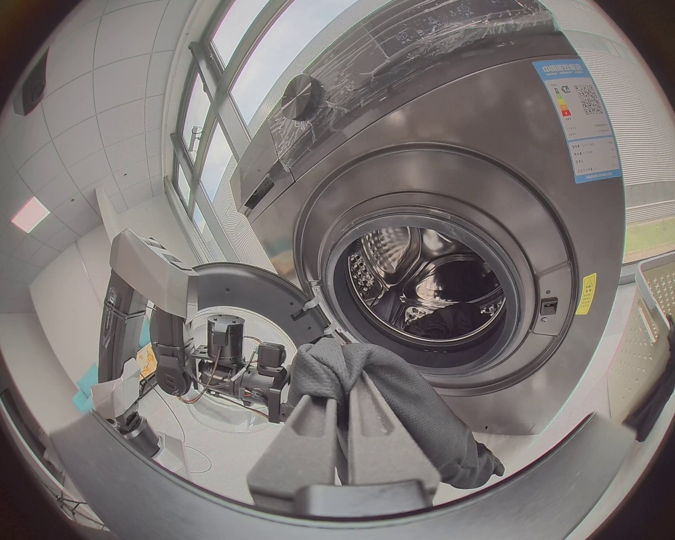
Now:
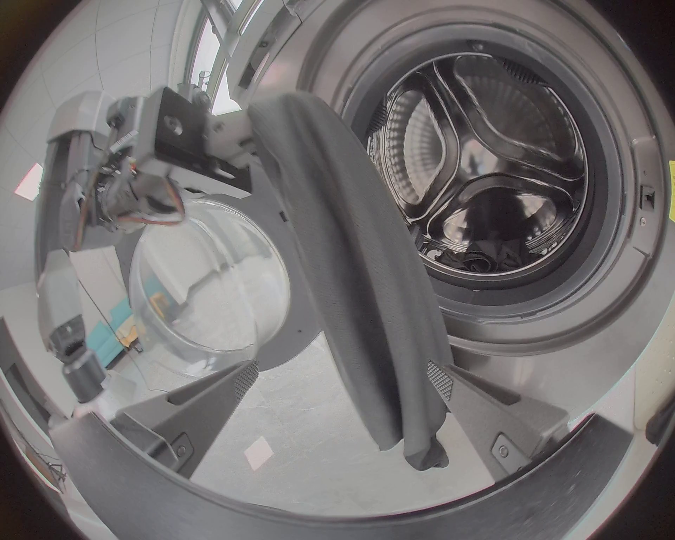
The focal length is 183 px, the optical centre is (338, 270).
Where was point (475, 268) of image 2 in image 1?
[434, 335]
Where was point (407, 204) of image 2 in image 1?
[386, 273]
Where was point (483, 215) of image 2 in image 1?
[447, 280]
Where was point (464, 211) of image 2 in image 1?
[431, 276]
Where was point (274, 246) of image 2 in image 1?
[288, 336]
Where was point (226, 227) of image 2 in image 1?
[252, 326]
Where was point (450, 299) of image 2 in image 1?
[413, 363]
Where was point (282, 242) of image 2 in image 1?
[293, 333]
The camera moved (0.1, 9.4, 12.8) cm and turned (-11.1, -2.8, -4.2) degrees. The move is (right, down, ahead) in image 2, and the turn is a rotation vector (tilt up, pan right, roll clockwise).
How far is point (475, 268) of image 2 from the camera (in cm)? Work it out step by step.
Match in image 1: (434, 335)
Lens distortion: too large to triangulate
Depth by eye ≈ 26.7 cm
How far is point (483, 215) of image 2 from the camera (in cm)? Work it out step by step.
Match in image 1: (447, 280)
Lens distortion: too large to triangulate
Depth by eye ≈ 37.0 cm
